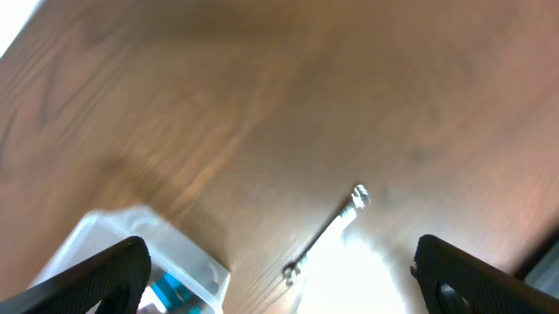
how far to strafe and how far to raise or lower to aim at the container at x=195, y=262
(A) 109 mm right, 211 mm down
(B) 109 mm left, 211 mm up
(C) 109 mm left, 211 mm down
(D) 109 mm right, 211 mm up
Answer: (C)
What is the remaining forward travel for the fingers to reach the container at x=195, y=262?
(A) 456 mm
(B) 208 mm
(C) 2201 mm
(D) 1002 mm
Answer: (B)
